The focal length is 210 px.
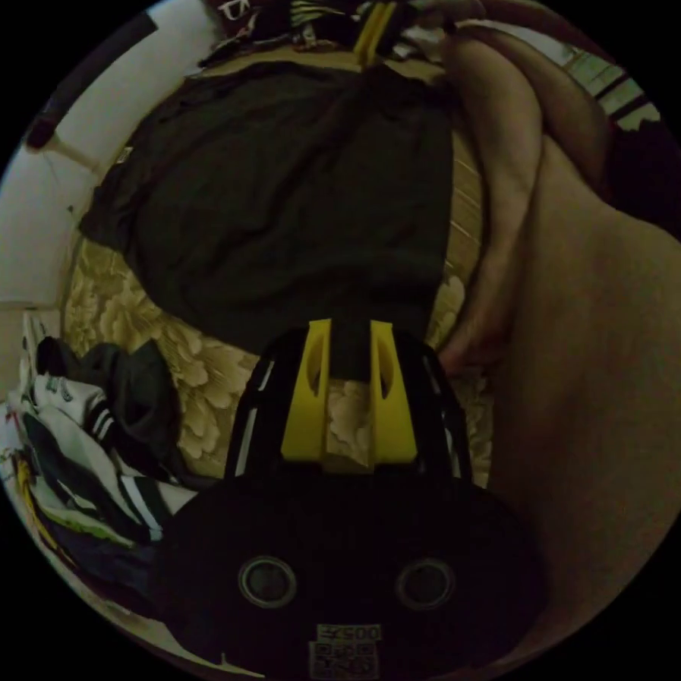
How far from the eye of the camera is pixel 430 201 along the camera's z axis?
9.27 inches

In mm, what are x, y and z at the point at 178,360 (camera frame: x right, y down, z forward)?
(-236, 29, 260)

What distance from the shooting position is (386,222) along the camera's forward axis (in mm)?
235

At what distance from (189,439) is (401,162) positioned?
520 mm

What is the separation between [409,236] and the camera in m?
0.239

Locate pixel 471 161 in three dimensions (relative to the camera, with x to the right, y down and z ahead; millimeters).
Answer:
(197, -276, 219)

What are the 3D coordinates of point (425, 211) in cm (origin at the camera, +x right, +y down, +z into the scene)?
(11.0, -16.9, 23.6)

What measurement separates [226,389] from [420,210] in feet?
1.134

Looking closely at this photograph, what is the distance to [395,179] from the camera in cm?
23.2

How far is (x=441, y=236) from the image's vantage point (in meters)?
0.240

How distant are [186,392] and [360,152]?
16.53 inches

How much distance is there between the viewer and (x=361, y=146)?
0.739 ft

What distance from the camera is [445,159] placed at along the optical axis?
0.748ft

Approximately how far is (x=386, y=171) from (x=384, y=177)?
0.41 inches

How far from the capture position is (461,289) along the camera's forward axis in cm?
24.3

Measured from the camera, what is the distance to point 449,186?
0.765 feet
